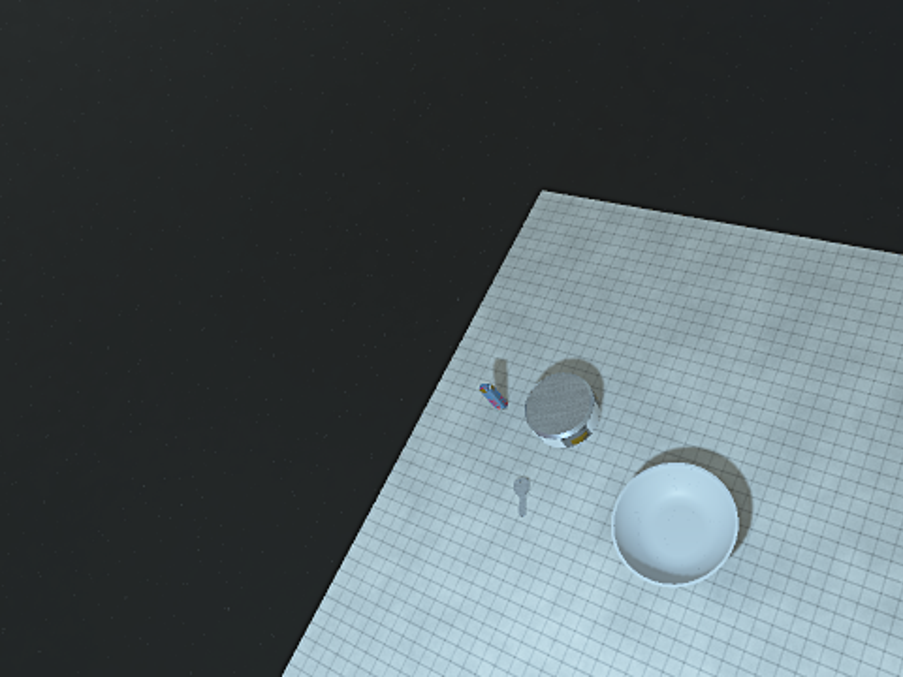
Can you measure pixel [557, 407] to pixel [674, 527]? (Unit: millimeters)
190
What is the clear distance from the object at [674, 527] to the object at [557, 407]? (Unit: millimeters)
88
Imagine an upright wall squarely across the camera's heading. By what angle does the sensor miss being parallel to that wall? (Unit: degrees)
51
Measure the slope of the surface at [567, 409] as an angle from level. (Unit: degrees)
0
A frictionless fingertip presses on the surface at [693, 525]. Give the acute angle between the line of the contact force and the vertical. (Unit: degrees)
0
